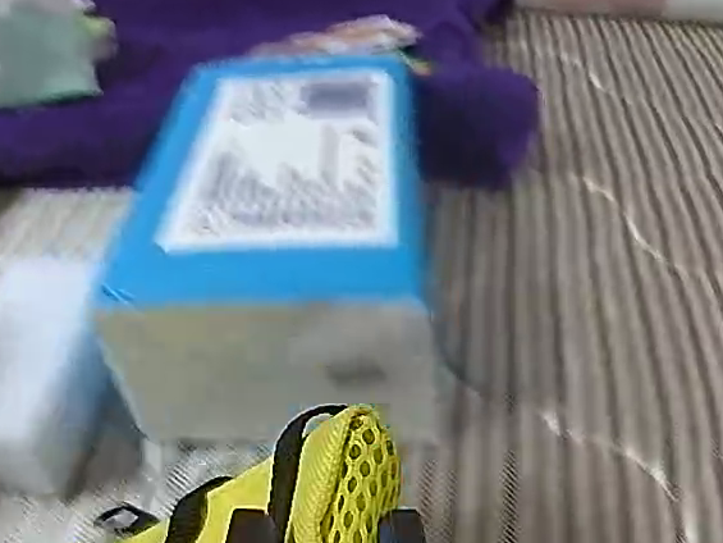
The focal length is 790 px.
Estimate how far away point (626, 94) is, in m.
0.39
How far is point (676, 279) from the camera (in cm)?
27.4
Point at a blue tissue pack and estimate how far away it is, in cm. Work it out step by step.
Location: (269, 261)
Edge pixels: (111, 251), (424, 249)
Span in the image = sqrt((424 - 111)**2 + (251 - 249)**2) = 313 px
Real span ~ 8.6 cm
Depth = focal length * real span / span in the image = 790 * 8.6 / 313 = 21.7 cm
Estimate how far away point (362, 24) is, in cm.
42.4
